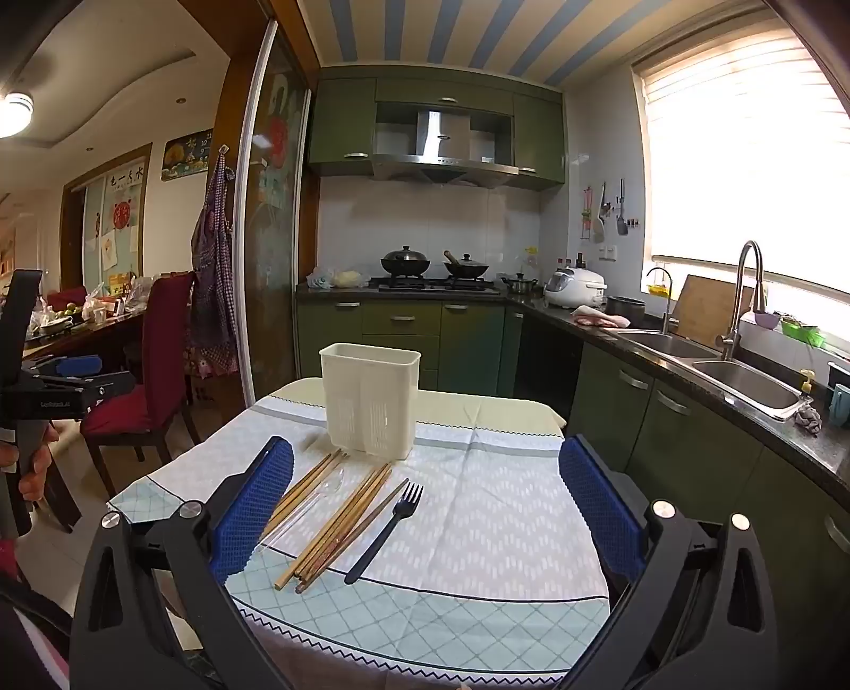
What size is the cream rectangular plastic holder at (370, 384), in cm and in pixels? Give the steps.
Real size ≈ 16.5 cm
Opposite edges: (363, 450), (370, 346)
Size in the image = √((370 - 363)² + (450 - 346)²) = 104 px
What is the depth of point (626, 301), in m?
1.245
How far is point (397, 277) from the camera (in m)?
2.171
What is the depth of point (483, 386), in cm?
213.9
